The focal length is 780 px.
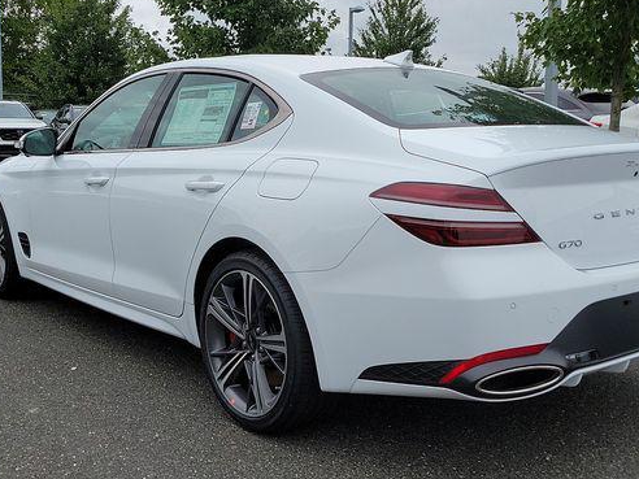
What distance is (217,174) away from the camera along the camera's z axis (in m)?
3.26

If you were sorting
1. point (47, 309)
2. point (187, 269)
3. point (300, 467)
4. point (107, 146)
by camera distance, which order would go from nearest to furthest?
point (300, 467)
point (187, 269)
point (107, 146)
point (47, 309)

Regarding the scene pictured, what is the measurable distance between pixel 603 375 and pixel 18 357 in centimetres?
298

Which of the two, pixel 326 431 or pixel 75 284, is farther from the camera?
pixel 75 284

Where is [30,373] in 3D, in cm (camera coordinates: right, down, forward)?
(-142, 66, 386)

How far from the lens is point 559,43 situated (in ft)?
21.7

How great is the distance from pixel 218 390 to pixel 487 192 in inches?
58.4

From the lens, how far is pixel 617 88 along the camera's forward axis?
6.79m

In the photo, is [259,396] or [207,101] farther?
[207,101]

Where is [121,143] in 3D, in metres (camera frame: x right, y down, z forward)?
(-1.05, -0.51, 4.13)

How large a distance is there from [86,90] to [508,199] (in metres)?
31.2

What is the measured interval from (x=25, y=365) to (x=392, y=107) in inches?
90.9

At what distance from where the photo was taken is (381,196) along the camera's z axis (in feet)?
8.52

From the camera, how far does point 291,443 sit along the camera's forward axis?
3.04m

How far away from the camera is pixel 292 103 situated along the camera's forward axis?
319 centimetres

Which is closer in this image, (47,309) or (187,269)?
(187,269)

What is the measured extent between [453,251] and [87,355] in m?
2.45

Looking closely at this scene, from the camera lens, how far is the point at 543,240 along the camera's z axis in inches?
99.6

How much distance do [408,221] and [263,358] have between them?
37.8 inches

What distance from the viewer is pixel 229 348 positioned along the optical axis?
10.9 ft

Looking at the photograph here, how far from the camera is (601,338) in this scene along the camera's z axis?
2585 mm

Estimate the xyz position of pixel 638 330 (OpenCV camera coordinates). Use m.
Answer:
(1.11, 0.32, 2.69)

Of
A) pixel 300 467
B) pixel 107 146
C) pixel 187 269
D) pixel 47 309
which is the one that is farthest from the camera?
pixel 47 309
